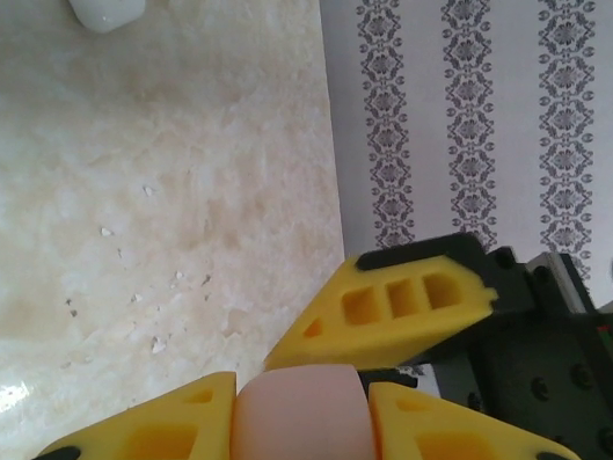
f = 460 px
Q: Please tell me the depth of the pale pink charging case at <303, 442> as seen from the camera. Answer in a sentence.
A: Along the camera's viewing axis, the pale pink charging case at <303, 442> is 7.3 cm out.
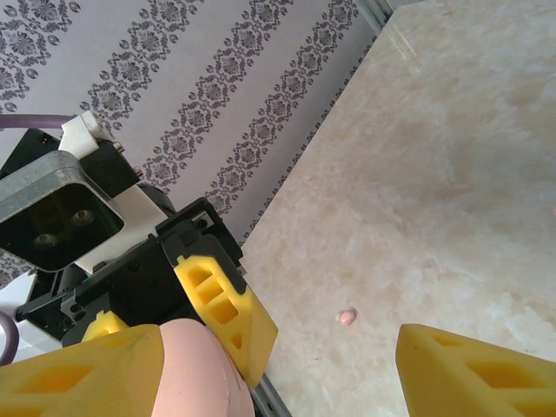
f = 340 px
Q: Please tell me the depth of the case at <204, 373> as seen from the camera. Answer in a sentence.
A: Along the camera's viewing axis, the case at <204, 373> is 12.3 cm out.
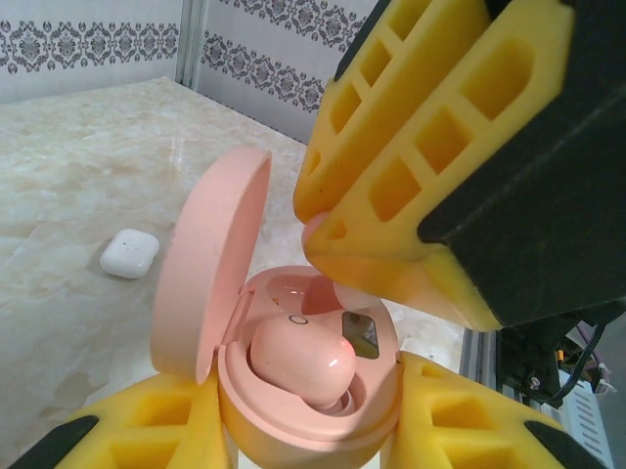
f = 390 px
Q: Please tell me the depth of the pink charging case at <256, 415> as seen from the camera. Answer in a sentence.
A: Along the camera's viewing axis, the pink charging case at <256, 415> is 6.7 cm out.
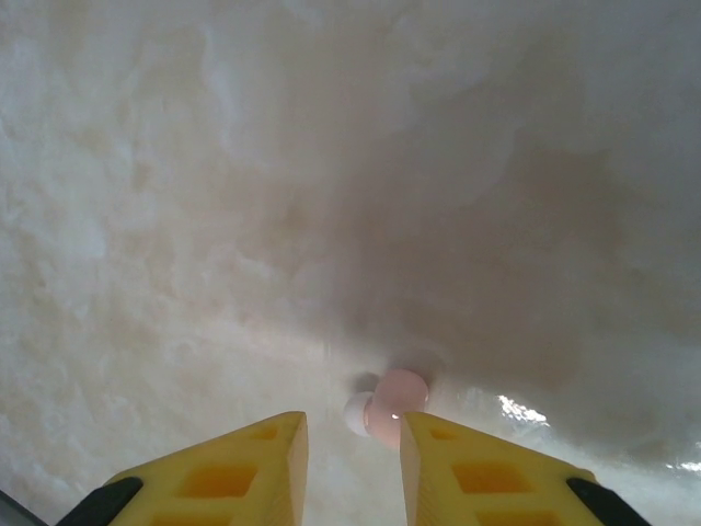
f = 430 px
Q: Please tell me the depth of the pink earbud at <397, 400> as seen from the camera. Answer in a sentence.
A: Along the camera's viewing axis, the pink earbud at <397, 400> is 11.4 cm out.
